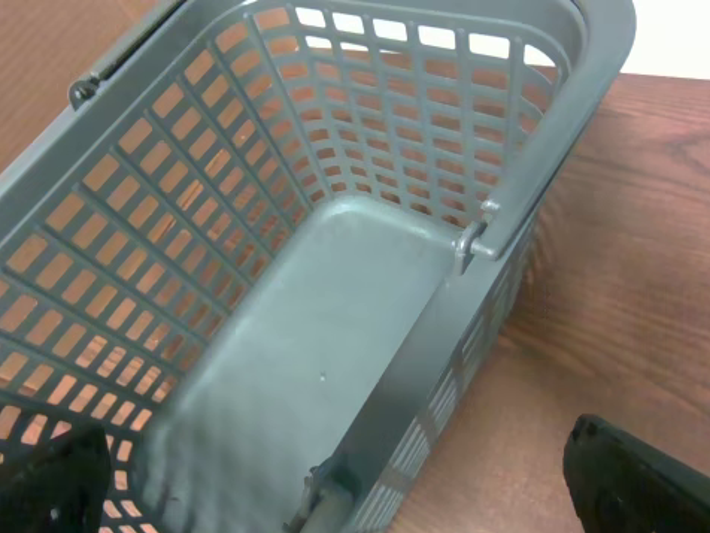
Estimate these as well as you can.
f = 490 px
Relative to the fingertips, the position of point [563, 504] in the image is lower.
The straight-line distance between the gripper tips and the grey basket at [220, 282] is 38.6 centimeters.
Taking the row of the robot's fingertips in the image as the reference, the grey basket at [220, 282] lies above it.
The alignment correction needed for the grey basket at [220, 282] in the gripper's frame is 11.1 centimeters left and 14.4 centimeters down.
